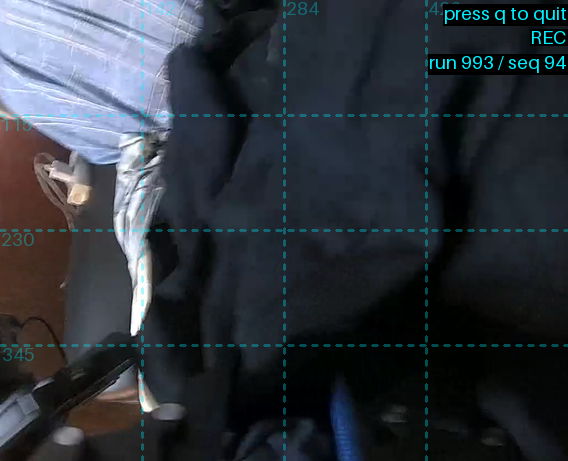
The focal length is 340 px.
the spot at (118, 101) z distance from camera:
47.9 cm
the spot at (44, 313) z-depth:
62.3 cm
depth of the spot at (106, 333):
48.8 cm
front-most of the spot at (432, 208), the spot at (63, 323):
the spot at (432, 208)
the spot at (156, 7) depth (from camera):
32.9 cm
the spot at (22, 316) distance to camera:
59.2 cm
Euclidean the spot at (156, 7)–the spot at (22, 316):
70.4 cm
